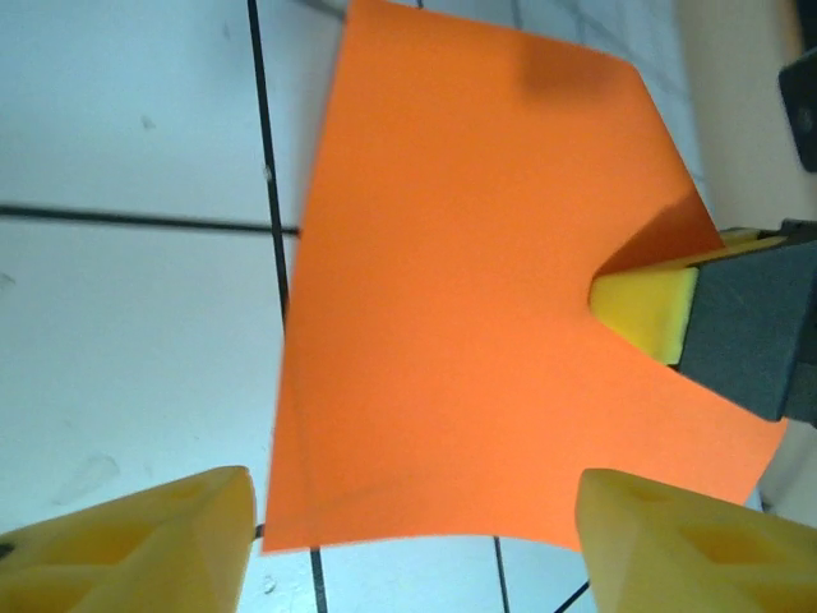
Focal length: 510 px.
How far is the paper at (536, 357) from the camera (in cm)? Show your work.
Real size ≈ 19.1 cm
Edge pixels: (518, 536), (568, 45)
Apparent size = sqrt((568 - 518)^2 + (536 - 45)^2) = 494 px
Distance from the camera = focal length * real size / apparent size = 510 * 19.1 / 494 = 19.7 cm
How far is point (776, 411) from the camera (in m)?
0.16
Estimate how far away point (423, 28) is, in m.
0.18
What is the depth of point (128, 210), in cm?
14.8
